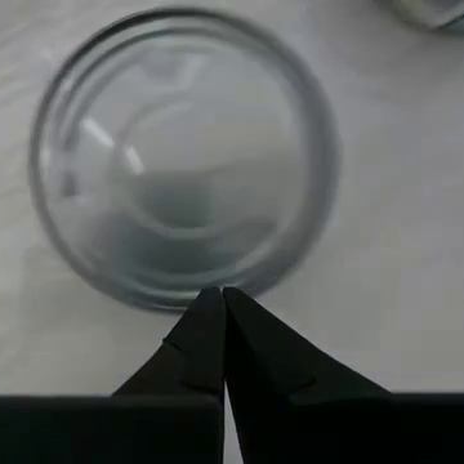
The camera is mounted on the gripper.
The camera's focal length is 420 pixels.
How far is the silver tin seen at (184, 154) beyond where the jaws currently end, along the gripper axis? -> Estimated 52 millimeters.
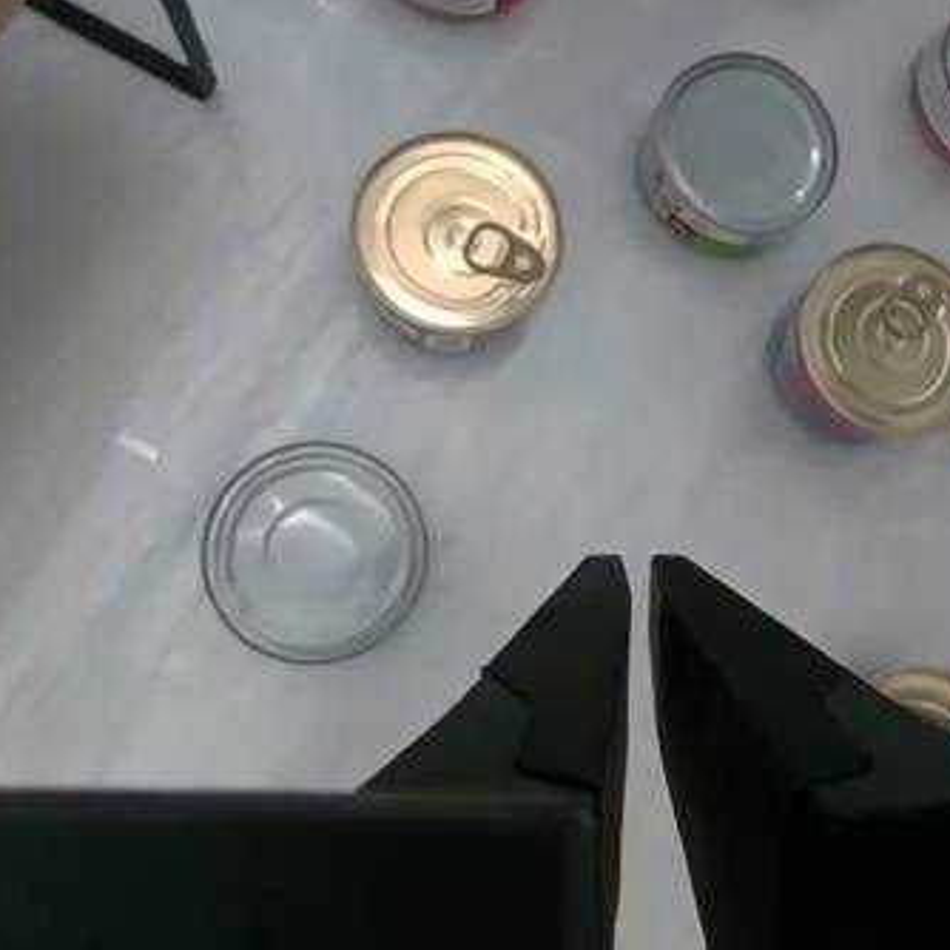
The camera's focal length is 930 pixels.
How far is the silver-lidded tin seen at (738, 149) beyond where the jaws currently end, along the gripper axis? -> Estimated 337 millimeters.
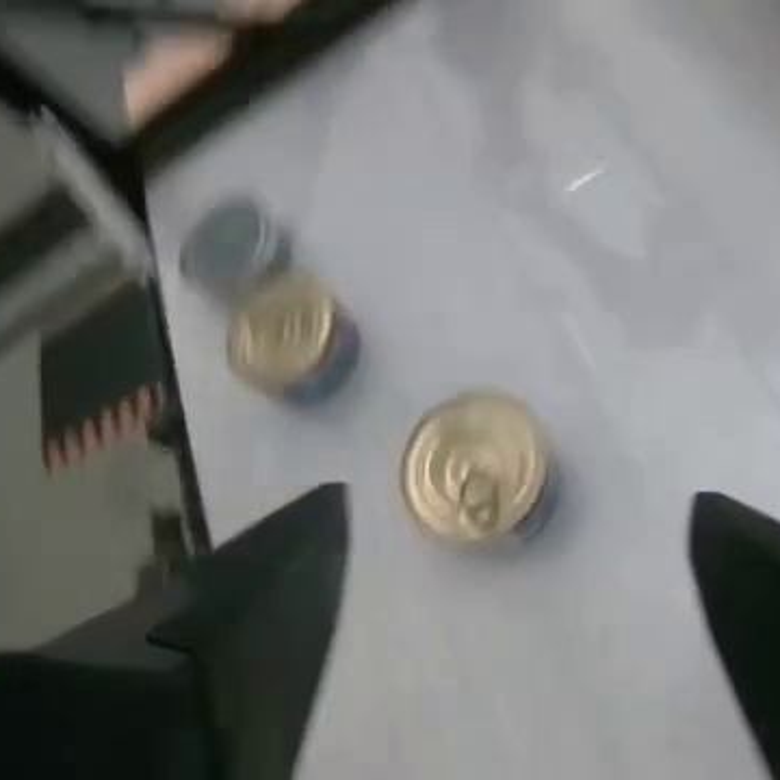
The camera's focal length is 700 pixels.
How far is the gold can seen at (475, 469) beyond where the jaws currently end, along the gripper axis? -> Estimated 257 millimeters.
